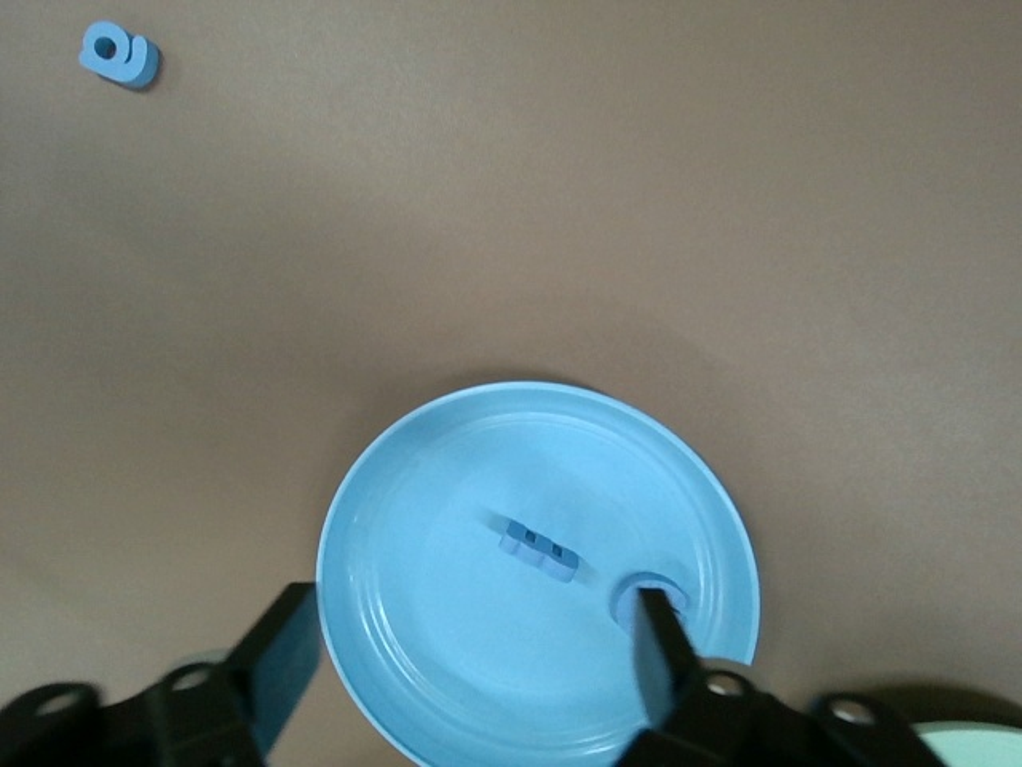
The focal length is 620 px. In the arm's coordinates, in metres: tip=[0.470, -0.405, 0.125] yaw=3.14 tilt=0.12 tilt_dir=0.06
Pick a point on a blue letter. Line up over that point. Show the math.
Blue letter: pixel (537, 545)
Where the gripper would land: (527, 497)
Error right in the image ≈ 0.005 m
Error up in the image ≈ -0.021 m
Image right, in the arm's axes = (cos(yaw), sin(yaw)) = (cos(3.14), sin(3.14)) = (-1.000, 0.002)
Image up, in the arm's axes = (-sin(yaw), cos(yaw)) = (-0.002, -1.000)
Move = error right × image right + error up × image up = 0.005 × (-1.000, 0.002) + (-0.021) × (-0.002, -1.000) = (-0.005, 0.021) m
Target = tip + move = (0.470, -0.405) + (-0.005, 0.021) = (0.465, -0.384) m
Length of the move = √((-0.005)² + 0.021²) = 0.022 m
Lined up already (within 0.02 m)? 0.022 ≥ 0.02, so no
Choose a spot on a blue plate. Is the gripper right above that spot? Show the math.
Blue plate: pixel (372, 671)
Where the gripper would land: (527, 497)
Error right in the image ≈ -0.076 m
Error up in the image ≈ -0.084 m
Image right, in the arm's axes = (cos(yaw), sin(yaw)) = (cos(3.14), sin(3.14)) = (-1.000, 0.002)
Image up, in the arm's axes = (-sin(yaw), cos(yaw)) = (-0.002, -1.000)
Move = error right × image right + error up × image up = -0.076 × (-1.000, 0.002) + (-0.084) × (-0.002, -1.000) = (0.076, 0.084) m
Target = tip + move = (0.470, -0.405) + (0.076, 0.084) = (0.546, -0.321) m
Length of the move = √(0.076² + 0.084²) = 0.113 m
Lined up (within 0.02 m)? 0.113 ≥ 0.02, so no
